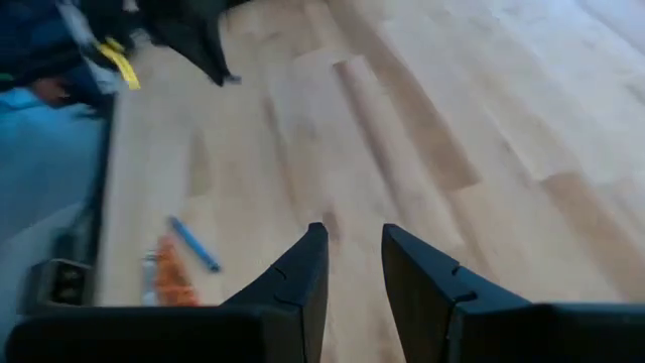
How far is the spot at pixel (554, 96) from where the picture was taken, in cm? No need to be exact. 34
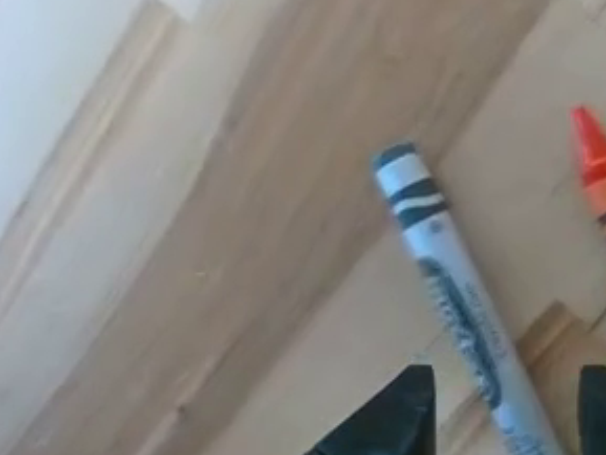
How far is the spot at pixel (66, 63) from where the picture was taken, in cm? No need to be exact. 16
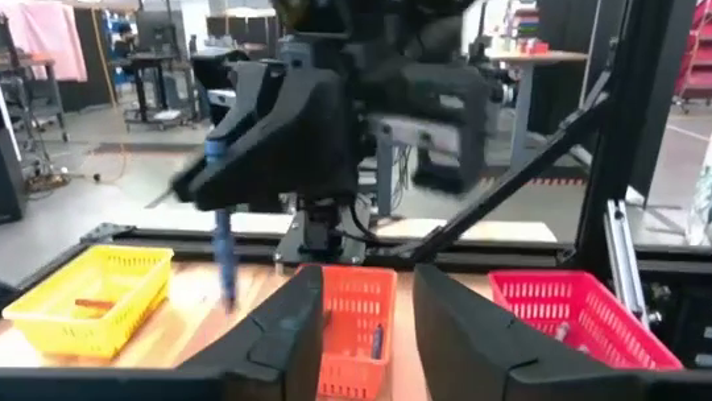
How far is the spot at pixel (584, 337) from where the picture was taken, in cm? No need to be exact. 46
